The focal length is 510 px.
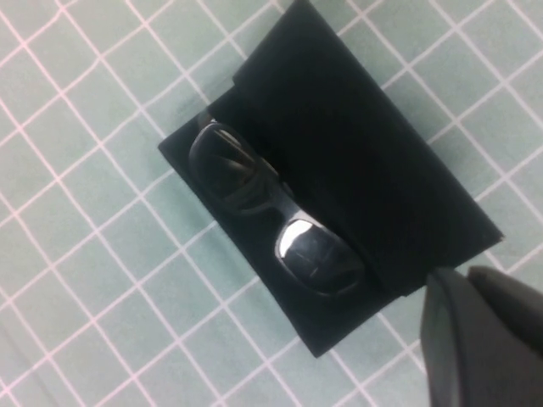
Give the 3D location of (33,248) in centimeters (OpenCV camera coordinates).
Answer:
(-16.5, 2.4, 36.3)

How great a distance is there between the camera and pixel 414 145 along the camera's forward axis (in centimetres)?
27.7

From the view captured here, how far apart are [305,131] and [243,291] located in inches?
4.58

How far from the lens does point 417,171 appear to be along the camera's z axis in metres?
0.280

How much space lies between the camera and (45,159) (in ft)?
1.205

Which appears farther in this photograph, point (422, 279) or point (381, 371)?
point (381, 371)

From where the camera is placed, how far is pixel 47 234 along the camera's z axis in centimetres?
36.3

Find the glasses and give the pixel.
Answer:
(319, 258)

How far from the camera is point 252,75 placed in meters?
0.311

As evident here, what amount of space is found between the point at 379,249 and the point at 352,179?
44 mm

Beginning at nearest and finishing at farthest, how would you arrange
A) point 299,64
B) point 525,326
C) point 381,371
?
point 525,326 < point 299,64 < point 381,371

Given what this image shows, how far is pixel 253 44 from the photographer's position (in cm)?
35.6

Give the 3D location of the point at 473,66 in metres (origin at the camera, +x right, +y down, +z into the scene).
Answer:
(0.135, -0.098, 0.343)

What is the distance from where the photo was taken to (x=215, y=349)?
0.346m

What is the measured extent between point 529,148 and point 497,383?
308mm

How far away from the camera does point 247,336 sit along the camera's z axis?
34.4 cm

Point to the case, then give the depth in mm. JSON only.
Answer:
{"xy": [366, 161], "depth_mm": 291}

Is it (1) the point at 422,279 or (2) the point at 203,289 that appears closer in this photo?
(1) the point at 422,279

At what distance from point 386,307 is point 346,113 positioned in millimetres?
131
